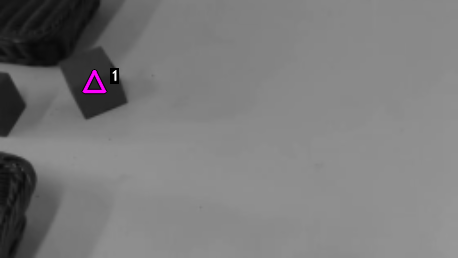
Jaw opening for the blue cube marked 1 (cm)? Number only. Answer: 5.1
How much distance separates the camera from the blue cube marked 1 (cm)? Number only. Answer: 52.1
